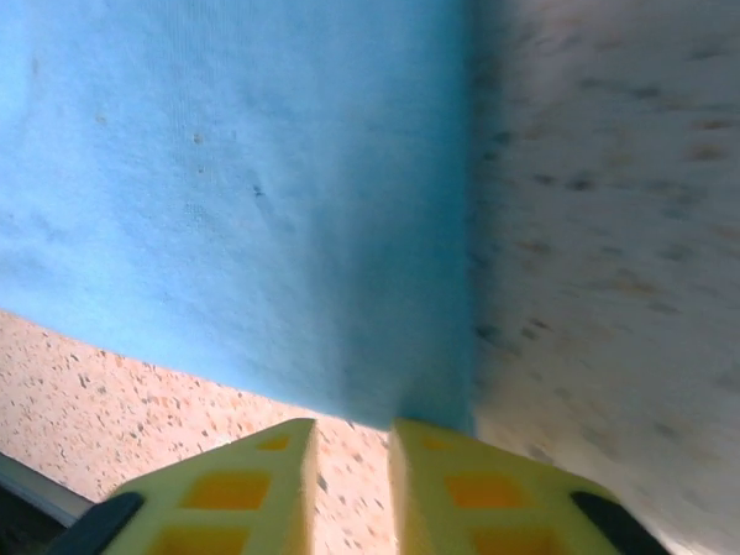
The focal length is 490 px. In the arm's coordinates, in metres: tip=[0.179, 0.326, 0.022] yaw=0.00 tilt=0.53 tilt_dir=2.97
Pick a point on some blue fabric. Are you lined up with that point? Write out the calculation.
Blue fabric: at (209, 156)
Where the gripper would land: (377, 413)
Gap right in the picture ≈ -0.035 m
Gap up in the picture ≈ 0.051 m
Picture right, in the arm's axes = (cos(yaw), sin(yaw)) = (cos(0.00), sin(0.00)) = (1.000, 0.000)
Picture up, in the arm's axes = (-sin(yaw), cos(yaw)) = (0.000, 1.000)
Move = gap right * picture right + gap up * picture up = -0.035 * (1.000, 0.000) + 0.051 * (0.000, 1.000) = (-0.035, 0.051) m
Target = tip + move = (0.179, 0.326) + (-0.035, 0.051) = (0.144, 0.377) m
Distance to move = sqrt((-0.035)^2 + 0.051^2) = 0.062 m
Lined up (within 0.02 m)? 0.062 >= 0.02, so no
